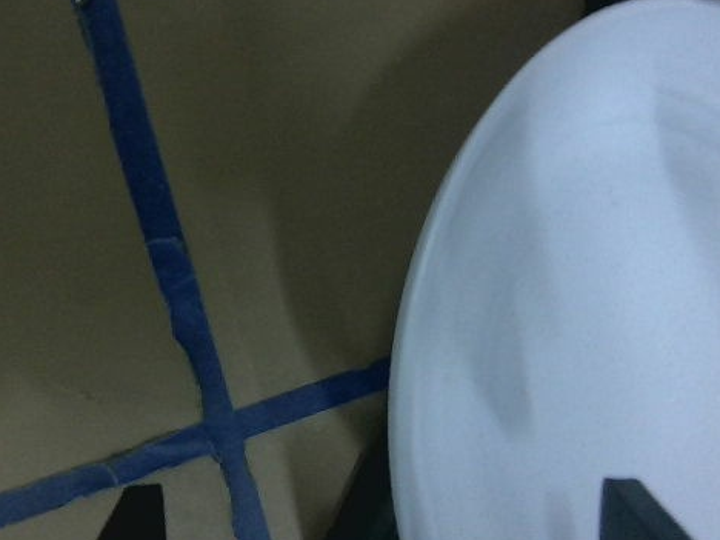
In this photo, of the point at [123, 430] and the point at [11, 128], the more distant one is the point at [123, 430].
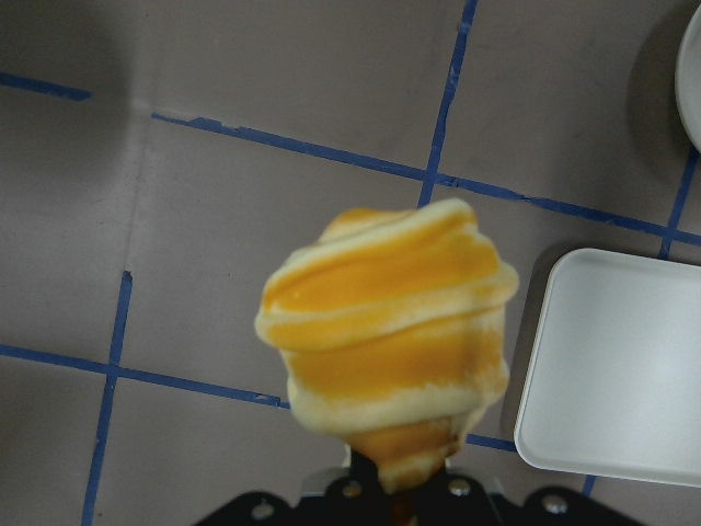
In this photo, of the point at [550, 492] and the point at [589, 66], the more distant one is the point at [589, 66].
